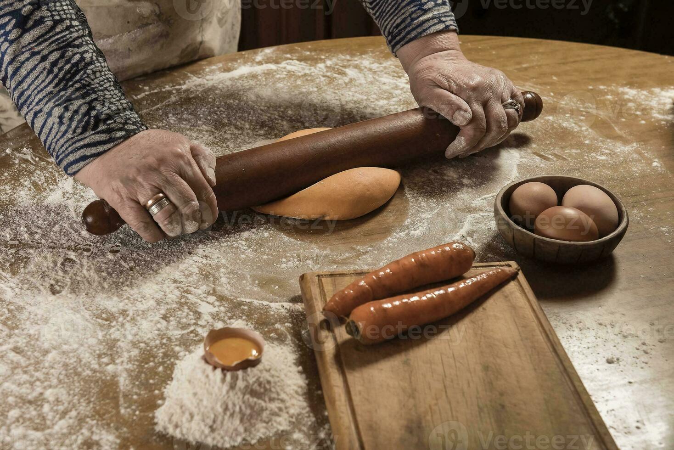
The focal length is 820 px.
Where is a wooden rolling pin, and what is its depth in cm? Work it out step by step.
Pixel: (318, 159)
Opposite edges: (82, 219), (541, 102)
Size in pixels = √((541 − 82)² + (219 − 102)²) = 474 px
Real size ≈ 48.7 cm
Depth = focal length × real size / size in pixels = 820 × 48.7 / 474 = 84.2 cm
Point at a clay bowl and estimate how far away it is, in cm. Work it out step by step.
Pixel: (553, 245)
Opposite edges: (494, 216), (622, 237)
Size in pixels = √((622 − 494)² + (237 − 216)²) = 130 px
Real size ≈ 11.8 cm
Depth = focal length × real size / size in pixels = 820 × 11.8 / 130 = 74.4 cm
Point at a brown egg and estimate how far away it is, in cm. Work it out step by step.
Pixel: (565, 225)
Opposite edges: (536, 220), (596, 229)
Size in pixels = √((596 − 536)² + (229 − 220)²) = 61 px
Real size ≈ 5.5 cm
Depth = focal length × real size / size in pixels = 820 × 5.5 / 61 = 73.9 cm
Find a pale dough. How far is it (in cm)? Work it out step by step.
Pixel: (338, 193)
Opposite edges: (254, 207), (400, 182)
Size in pixels = √((400 − 254)² + (207 − 182)²) = 148 px
Real size ≈ 14.9 cm
Depth = focal length × real size / size in pixels = 820 × 14.9 / 148 = 82.6 cm
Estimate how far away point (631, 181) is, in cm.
89.8
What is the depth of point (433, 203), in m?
0.862
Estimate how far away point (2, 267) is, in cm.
75.0
